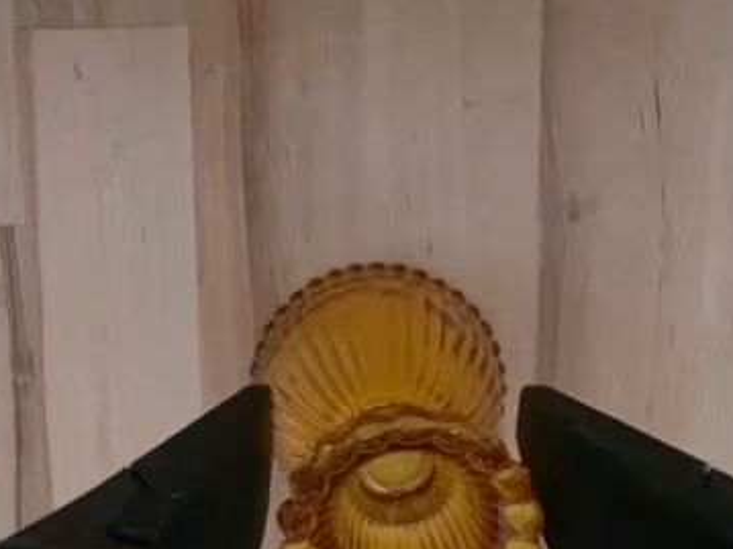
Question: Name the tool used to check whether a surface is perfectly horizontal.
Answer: A spirit level

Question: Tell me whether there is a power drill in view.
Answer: No, there is no power drill in view.

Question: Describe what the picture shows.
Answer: Ribbed amber glassware with beaded edges sits between two black gripper fingers over a pale wood-plank surface.

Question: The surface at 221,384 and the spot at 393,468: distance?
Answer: about 0.089 meters

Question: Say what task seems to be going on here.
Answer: A gripper seems to be picking up or placing ribbed amber glassware on a wooden surface.

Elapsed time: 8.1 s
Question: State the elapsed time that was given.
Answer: The elapsed time is 8.1 s.

